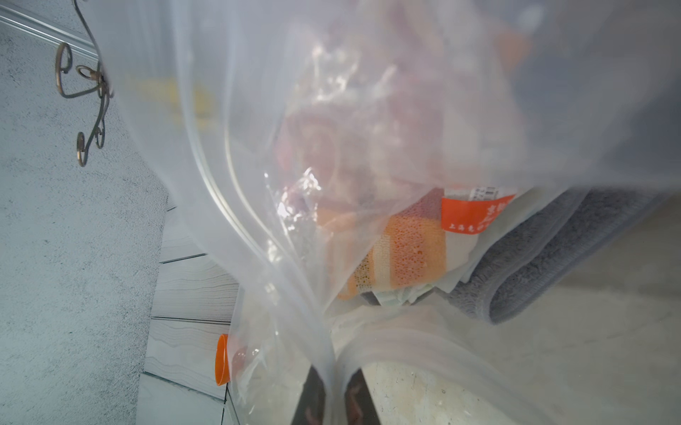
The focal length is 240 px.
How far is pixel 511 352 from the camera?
0.15 meters

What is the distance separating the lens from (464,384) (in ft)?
0.54

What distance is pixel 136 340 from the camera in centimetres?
57.5

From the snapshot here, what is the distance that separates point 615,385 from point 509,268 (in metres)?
0.06

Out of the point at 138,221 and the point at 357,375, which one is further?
the point at 138,221

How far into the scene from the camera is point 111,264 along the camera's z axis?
54.7cm

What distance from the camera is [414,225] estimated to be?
0.14 m

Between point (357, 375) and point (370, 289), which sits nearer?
point (357, 375)

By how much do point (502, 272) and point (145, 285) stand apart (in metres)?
0.73

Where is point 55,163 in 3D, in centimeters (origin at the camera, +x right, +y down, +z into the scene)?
(-58.1, -11.4, 49.2)

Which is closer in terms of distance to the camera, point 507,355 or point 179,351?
point 507,355

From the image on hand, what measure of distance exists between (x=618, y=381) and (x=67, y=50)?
0.86 m

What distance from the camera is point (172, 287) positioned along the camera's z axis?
57.3 centimetres

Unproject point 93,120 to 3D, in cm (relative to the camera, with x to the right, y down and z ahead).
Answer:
(-53.6, -20.9, 52.6)

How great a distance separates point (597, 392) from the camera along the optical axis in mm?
120

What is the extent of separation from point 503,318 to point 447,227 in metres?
0.07

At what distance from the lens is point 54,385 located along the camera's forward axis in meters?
0.49
